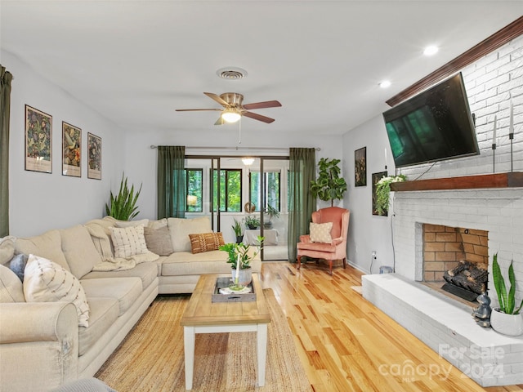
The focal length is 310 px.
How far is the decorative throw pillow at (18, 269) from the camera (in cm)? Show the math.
Opposite edges: (26, 254), (21, 281)
Actual size ≈ 18.5 cm
Size in the image = √((26 − 21)² + (281 − 254)²) = 27 px
Distance from the camera = focal length × actual size / size in the image = 310 × 18.5 / 27 = 212.4 cm
